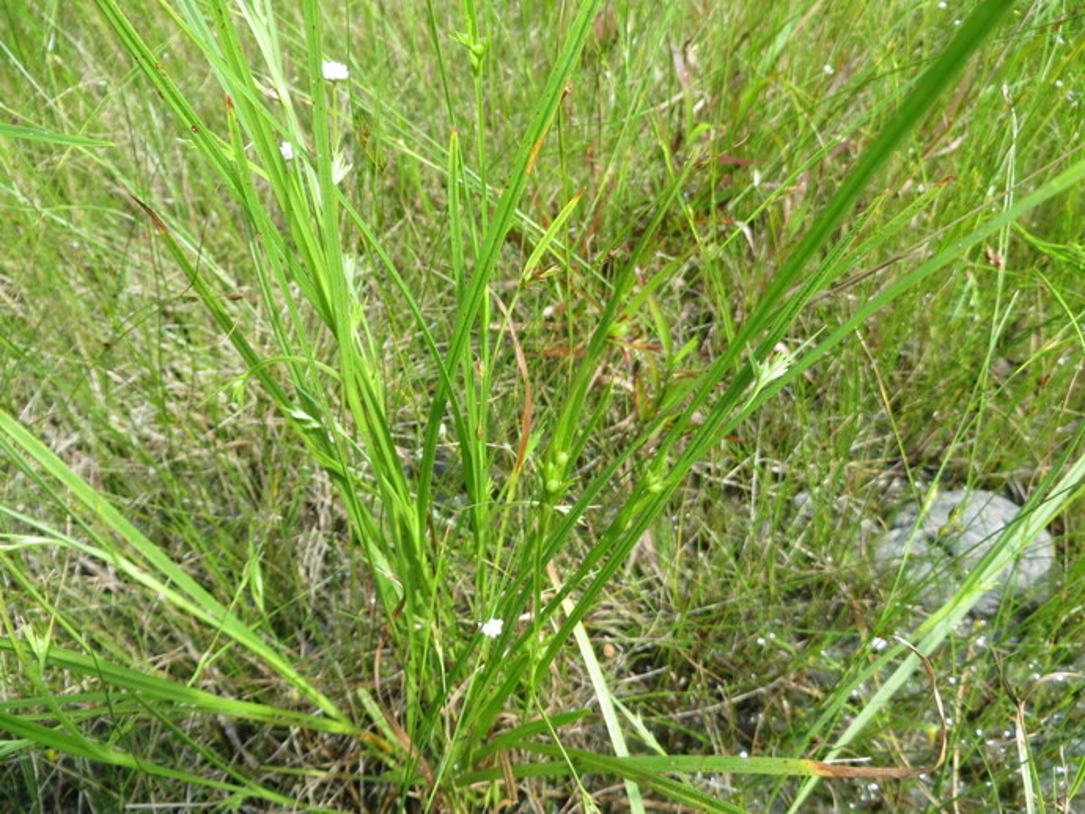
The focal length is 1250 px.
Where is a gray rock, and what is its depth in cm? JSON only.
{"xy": [963, 549], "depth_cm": 87.5}
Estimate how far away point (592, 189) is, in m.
0.927
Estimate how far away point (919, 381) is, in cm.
91.5
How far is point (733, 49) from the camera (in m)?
0.986
